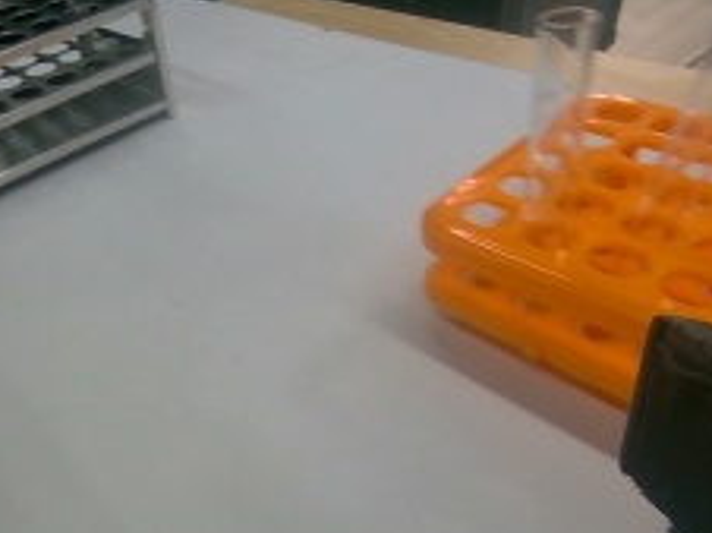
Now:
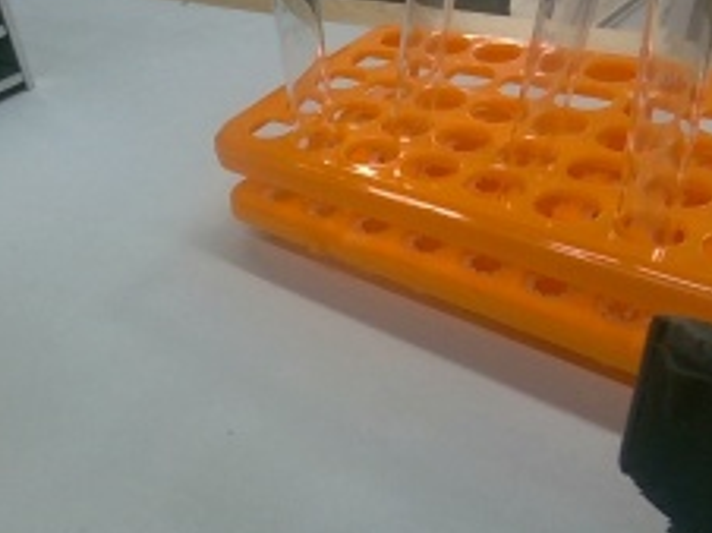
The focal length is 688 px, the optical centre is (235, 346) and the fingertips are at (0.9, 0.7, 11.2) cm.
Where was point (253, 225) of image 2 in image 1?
[445, 309]
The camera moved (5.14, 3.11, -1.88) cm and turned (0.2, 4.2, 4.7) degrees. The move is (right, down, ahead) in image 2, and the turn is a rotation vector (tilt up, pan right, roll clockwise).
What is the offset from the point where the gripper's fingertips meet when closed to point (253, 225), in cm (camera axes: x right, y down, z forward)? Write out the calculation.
Match in image 1: (445, 309)
Lens distortion: small
Corrected for the turn = (445, 309) rotated by (-0.2, -4.2, -4.7) degrees = (387, 297)
Disparity in x = 387 − 253 = 134 px
Pixels from centre = 387 − 235 = 152 px
Depth = (focal length × move right − pixels from centre × move ahead) / disparity = (688 × 5.14 − 152 × (-1.88)) / 134 = (3536.32 − (-285.76)) / 134 = 3822.08 / 134 = 28.5 cm
Right of the camera = (x − centre x) × depth / focal length = (253 − 235) × 28.5 / 688 = 0.7 cm
Down from the camera = (y − centre y) × depth / focal length = (225 − 346) × 28.5 / 688 = -5.0 cm
From the fingertips = (right, down, depth) − fingertips = (0.7, -5.0, 28.5) − (0.9, 0.7, 11.2) = (-0.2, -5.7, 17.3) cm
Between the fingers? no
